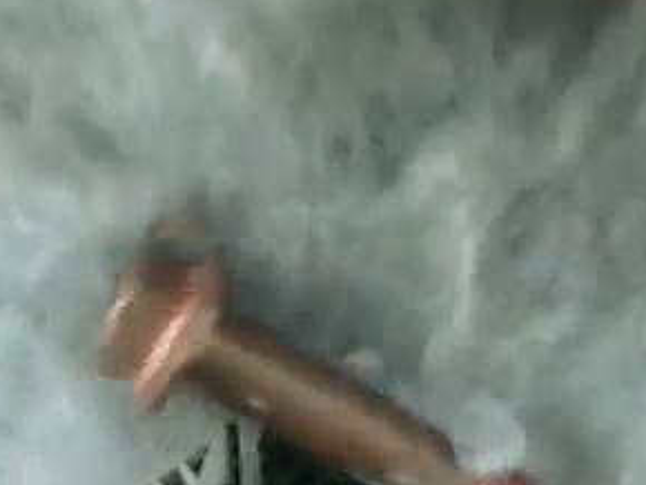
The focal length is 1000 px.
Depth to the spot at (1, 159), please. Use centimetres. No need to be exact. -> The spot at (1, 159) sits about 11 centimetres away.
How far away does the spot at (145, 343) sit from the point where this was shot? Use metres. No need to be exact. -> It's about 0.11 metres away.
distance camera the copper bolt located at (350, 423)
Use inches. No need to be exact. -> About 5 inches from the camera.
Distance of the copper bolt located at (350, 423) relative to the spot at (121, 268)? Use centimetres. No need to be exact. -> About 3 centimetres, straight-line.
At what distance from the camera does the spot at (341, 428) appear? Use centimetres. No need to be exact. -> 12 centimetres.
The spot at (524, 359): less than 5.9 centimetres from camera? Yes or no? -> No
